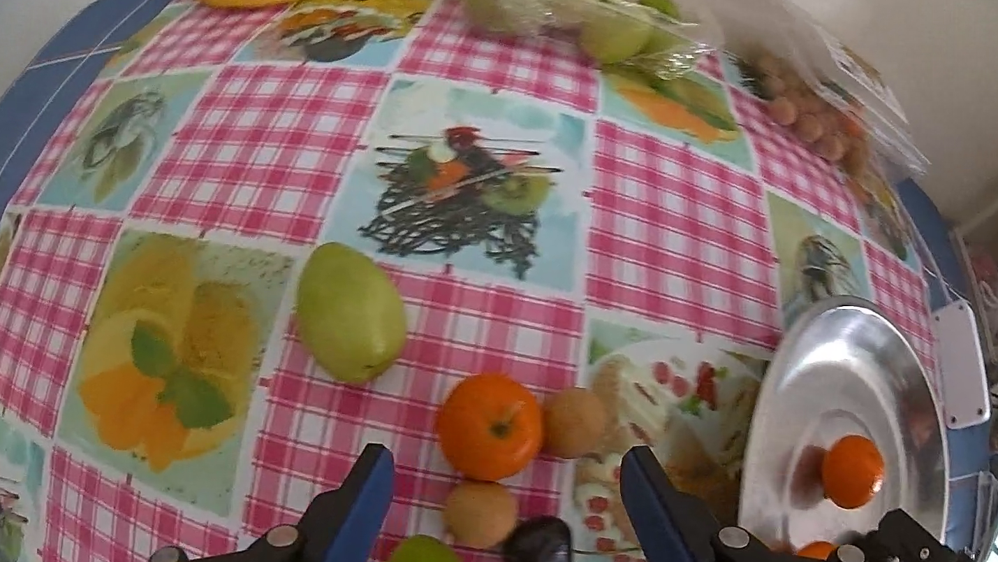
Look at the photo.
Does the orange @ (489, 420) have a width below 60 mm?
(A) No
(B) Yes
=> B
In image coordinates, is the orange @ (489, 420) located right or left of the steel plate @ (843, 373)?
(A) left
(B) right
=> A
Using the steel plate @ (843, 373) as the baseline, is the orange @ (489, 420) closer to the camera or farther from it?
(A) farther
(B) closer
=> B
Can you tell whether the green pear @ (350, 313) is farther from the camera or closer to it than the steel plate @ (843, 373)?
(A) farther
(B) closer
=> B
